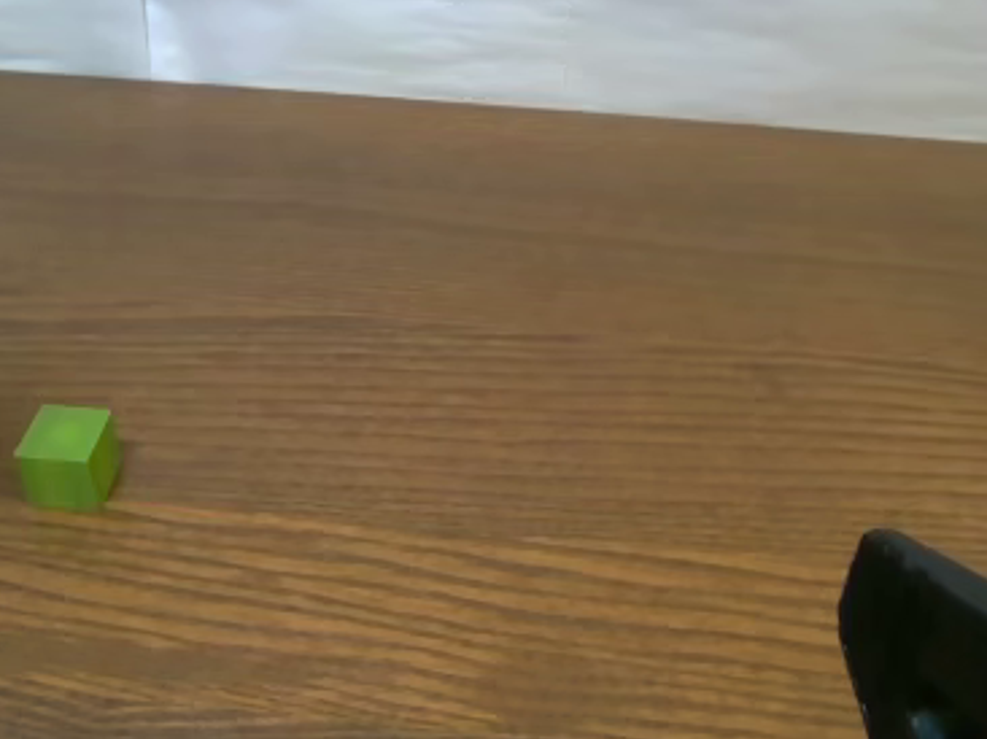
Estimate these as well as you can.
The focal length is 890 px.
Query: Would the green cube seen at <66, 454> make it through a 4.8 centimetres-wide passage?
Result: Yes.
